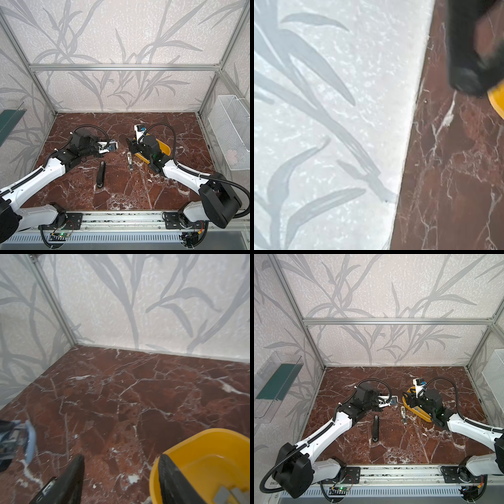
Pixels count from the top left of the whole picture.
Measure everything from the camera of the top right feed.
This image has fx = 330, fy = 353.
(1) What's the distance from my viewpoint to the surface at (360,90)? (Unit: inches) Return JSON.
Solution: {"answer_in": 23.8}
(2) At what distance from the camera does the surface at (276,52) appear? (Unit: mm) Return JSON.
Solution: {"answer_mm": 559}
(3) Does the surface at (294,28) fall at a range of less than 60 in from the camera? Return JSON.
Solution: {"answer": true}
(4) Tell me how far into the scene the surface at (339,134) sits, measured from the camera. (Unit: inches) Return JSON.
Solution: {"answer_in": 22.8}
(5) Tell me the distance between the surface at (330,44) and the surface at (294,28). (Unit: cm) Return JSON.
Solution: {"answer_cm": 5.3}
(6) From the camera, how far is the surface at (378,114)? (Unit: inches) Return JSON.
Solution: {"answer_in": 24.1}
